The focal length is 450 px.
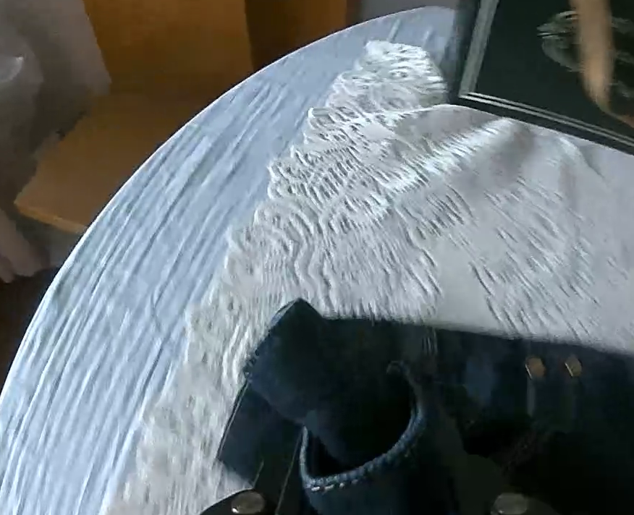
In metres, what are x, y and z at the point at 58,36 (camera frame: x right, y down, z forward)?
(-0.552, -0.473, 0.739)

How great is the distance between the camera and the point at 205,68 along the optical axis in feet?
1.916

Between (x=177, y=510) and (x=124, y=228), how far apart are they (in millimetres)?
184

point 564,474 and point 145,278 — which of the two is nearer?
point 564,474

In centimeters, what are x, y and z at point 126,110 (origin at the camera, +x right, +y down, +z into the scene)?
(-32.0, -24.9, 67.0)

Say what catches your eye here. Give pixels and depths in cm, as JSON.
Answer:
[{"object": "black gift bag", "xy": [629, 34], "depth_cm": 22.8}]

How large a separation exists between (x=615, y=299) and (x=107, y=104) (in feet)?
2.538

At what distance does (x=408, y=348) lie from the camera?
0.739 feet

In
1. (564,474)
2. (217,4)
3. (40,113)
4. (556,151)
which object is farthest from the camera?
(40,113)

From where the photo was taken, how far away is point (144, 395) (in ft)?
0.749

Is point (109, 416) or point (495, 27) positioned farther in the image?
point (495, 27)

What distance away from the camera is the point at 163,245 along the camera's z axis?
0.911 ft

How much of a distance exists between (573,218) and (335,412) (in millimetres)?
264

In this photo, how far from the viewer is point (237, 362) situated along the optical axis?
235 mm

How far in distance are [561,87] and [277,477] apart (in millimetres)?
333

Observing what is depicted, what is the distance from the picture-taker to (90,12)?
545mm

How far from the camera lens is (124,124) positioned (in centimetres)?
65.1

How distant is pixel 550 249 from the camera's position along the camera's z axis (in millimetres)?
261
